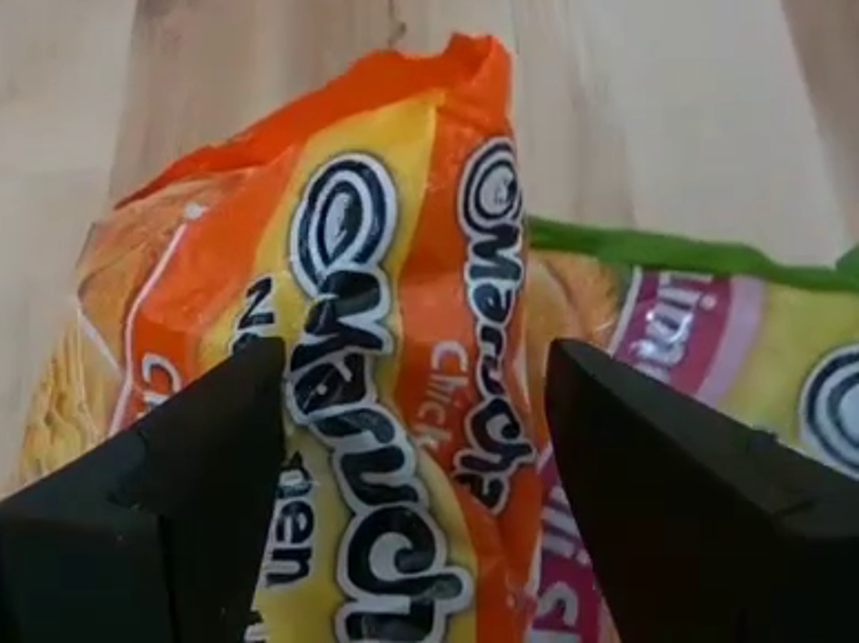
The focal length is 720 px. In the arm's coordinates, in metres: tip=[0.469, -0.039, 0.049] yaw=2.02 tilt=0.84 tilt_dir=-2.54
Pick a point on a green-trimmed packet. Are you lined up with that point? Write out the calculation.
Green-trimmed packet: at (744, 366)
Spot straight below the gripper: (424, 369)
Gap right in the image ≈ 0.053 m
Gap up in the image ≈ 0.003 m
Image right, in the arm's axes = (cos(yaw), sin(yaw)) = (cos(2.02), sin(2.02)) = (-0.434, 0.901)
Image up, in the arm's axes = (-sin(yaw), cos(yaw)) = (-0.901, -0.434)
Move = gap right * image right + gap up * image up = 0.053 * (-0.434, 0.901) + 0.003 * (-0.901, -0.434) = (-0.026, 0.046) m
New position = tip + move = (0.469, -0.039) + (-0.026, 0.046) = (0.443, 0.007) m
Distance to move = sqrt((-0.026)^2 + 0.046^2) = 0.053 m
Lined up (within 0.02 m)? 0.053 >= 0.02, so no
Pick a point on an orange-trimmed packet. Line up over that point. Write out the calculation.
Orange-trimmed packet: at (325, 378)
Spot straight below the gripper: (424, 369)
Gap right in the image ≈ -0.013 m
Gap up in the image ≈ -0.002 m
Image right, in the arm's axes = (cos(yaw), sin(yaw)) = (cos(2.02), sin(2.02)) = (-0.434, 0.901)
Image up, in the arm's axes = (-sin(yaw), cos(yaw)) = (-0.901, -0.434)
Move = gap right * image right + gap up * image up = -0.013 * (-0.434, 0.901) + (-0.002) * (-0.901, -0.434) = (0.007, -0.011) m
New position = tip + move = (0.469, -0.039) + (0.007, -0.011) = (0.476, -0.050) m
Distance to move = sqrt(0.007^2 + (-0.011)^2) = 0.013 m
Already lined up (within 0.02 m)? 0.013 < 0.02, so yes
